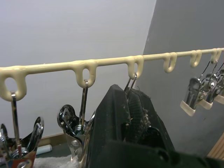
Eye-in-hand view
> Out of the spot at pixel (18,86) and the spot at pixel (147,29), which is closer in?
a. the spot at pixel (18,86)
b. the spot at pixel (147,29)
a. the spot at pixel (18,86)
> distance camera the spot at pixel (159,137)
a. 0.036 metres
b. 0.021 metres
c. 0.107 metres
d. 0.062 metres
d. 0.062 metres
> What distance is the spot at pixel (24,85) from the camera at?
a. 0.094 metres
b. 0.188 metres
a. 0.094 metres
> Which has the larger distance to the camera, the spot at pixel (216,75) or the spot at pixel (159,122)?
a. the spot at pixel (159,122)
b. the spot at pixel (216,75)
b. the spot at pixel (216,75)
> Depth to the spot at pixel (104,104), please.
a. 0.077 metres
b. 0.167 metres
a. 0.077 metres
